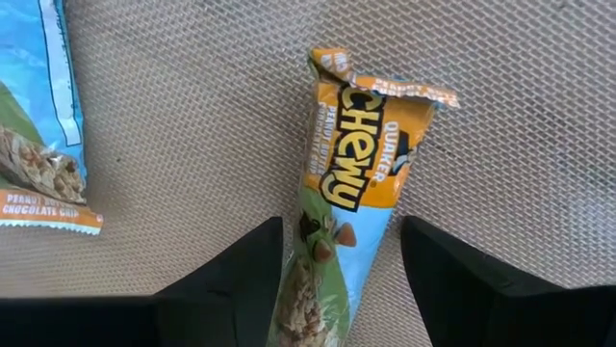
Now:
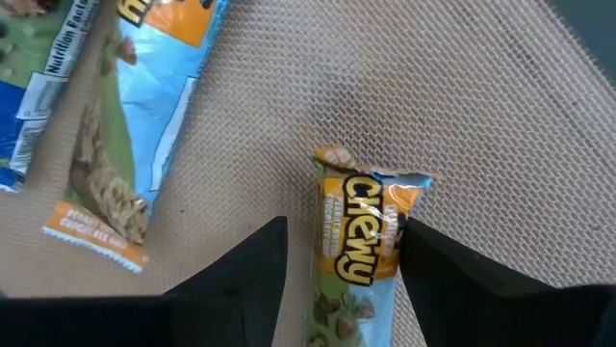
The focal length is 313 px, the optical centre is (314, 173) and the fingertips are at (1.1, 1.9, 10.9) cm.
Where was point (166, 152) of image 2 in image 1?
[68, 100]
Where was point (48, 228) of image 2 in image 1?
out of view
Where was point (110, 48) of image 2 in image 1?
out of view
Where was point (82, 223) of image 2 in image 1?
[25, 204]
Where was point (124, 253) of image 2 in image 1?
[78, 221]
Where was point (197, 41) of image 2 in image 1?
out of view
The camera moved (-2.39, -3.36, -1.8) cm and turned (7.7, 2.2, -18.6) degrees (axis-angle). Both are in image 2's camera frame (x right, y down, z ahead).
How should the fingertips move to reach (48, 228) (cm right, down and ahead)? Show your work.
Same point in image 1: out of view, so can't triangulate
Depth ≈ 12.1 cm
Right of the camera = (x - centre x) · depth / focal length = (48 - 314) · 12.1 / 313 = -10.3 cm
Down from the camera = (y - centre y) · depth / focal length = (228 - 173) · 12.1 / 313 = 2.1 cm
From the fingertips = (right, down, depth) - fingertips = (-10.3, 2.1, 12.1) - (1.1, 1.9, 10.9) = (-11.4, 0.2, 1.2) cm
Between the fingers? no
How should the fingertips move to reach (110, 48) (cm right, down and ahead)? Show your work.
Same point in image 1: out of view, so can't triangulate
Depth ≈ 9.5 cm
Right of the camera = (x - centre x) · depth / focal length = (110 - 314) · 9.5 / 313 = -6.2 cm
Down from the camera = (y - centre y) · depth / focal length = (48 - 173) · 9.5 / 313 = -3.8 cm
From the fingertips = (right, down, depth) - fingertips = (-6.2, -3.8, 9.5) - (1.1, 1.9, 10.9) = (-7.3, -5.7, -1.4) cm
Between the fingers? no
